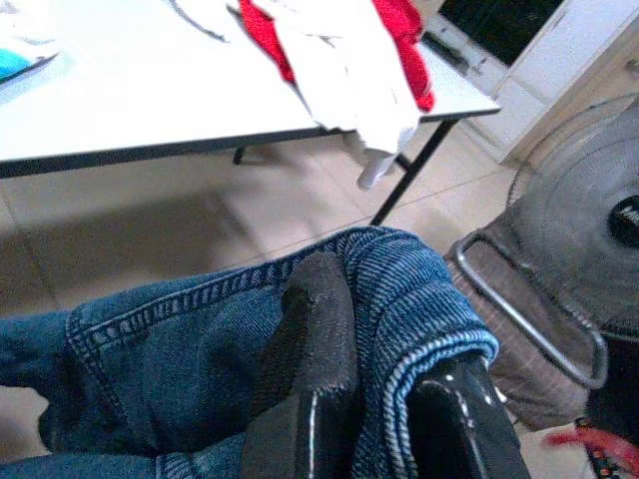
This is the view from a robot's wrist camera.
depth of the spot at pixel (579, 329) - 38.5 inches.
the spot at pixel (368, 276) distance from viewpoint - 3.2 inches.
the spot at pixel (23, 77) vs the spot at pixel (566, 269) farther - The spot at pixel (566, 269).
which nearer the spot at pixel (252, 252) vs the spot at pixel (472, 93) - The spot at pixel (472, 93).
camera-to-spot at pixel (366, 139) distance - 20.2 inches.
spatial distance the spot at pixel (23, 77) to the spot at pixel (366, 139) - 13.9 inches.
distance the spot at pixel (252, 252) to the spot at pixel (368, 276) - 45.6 inches.
